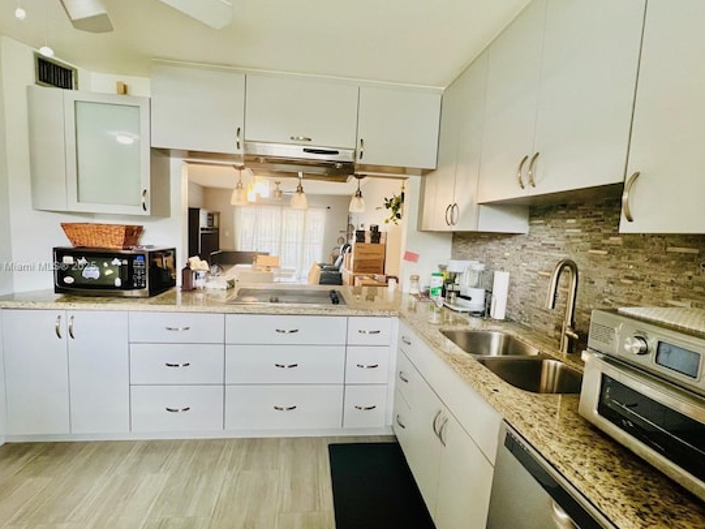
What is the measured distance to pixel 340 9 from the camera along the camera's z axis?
150 centimetres

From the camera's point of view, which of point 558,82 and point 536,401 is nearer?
point 536,401

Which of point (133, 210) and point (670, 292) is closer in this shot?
point (670, 292)

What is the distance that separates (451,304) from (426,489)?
3.35 ft

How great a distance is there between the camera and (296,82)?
210 cm

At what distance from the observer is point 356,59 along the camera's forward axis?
191 cm

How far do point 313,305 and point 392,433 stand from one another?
1015mm

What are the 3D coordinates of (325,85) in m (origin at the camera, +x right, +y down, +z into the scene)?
(-0.18, -1.13, 2.13)

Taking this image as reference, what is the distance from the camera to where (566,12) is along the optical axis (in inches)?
46.2

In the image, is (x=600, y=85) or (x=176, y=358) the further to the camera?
(x=176, y=358)

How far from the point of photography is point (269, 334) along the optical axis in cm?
200

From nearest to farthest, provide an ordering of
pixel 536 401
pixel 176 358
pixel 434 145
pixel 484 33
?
pixel 536 401 → pixel 484 33 → pixel 176 358 → pixel 434 145

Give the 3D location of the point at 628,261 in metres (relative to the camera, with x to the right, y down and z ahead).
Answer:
(1.03, -0.01, 1.27)

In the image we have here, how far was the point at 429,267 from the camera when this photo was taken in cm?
271

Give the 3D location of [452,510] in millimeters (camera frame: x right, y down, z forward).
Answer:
(365, 901, 1231)

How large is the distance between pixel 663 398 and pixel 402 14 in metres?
1.67

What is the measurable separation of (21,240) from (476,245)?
9.63 ft

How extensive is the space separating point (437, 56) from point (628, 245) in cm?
134

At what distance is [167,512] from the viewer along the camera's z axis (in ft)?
5.01

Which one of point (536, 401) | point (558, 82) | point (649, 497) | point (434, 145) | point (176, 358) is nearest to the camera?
point (649, 497)

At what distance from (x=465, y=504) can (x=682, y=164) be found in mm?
1155

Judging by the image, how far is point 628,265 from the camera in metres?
1.27

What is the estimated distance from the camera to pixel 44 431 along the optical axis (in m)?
1.89
